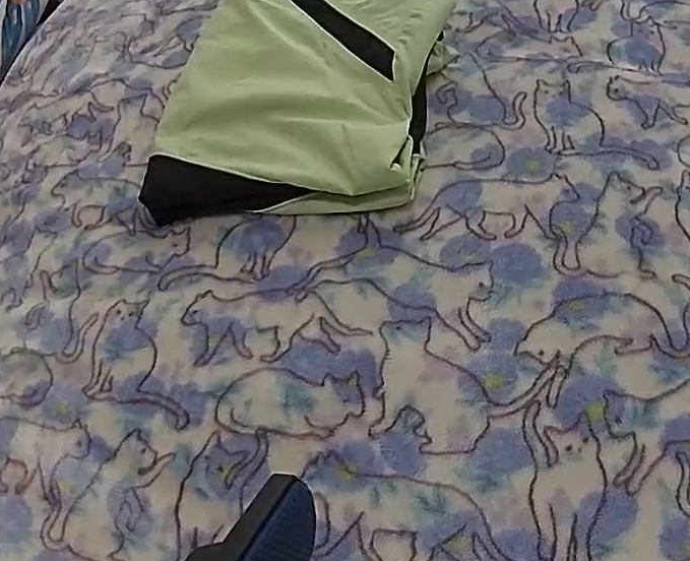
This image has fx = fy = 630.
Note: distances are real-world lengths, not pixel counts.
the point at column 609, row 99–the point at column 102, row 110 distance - 54.4 cm.
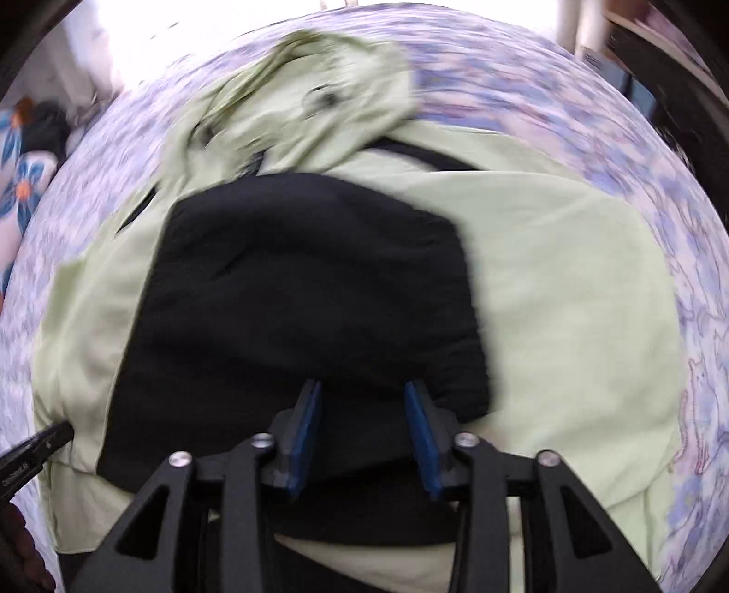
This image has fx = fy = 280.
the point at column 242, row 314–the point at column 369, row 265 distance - 6.9 cm.
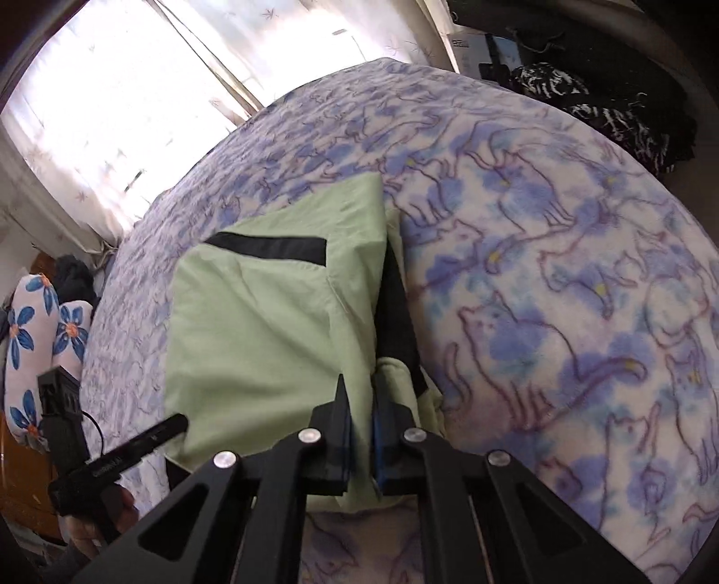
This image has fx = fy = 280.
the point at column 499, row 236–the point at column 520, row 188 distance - 6.5 cm.
